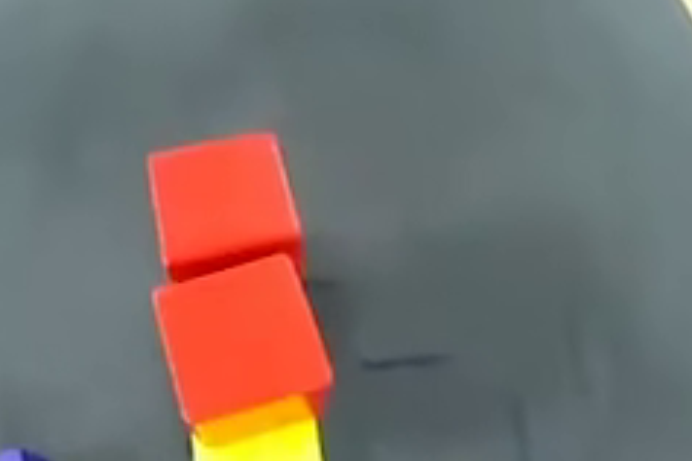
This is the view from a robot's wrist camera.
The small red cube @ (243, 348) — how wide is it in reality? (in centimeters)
3.0
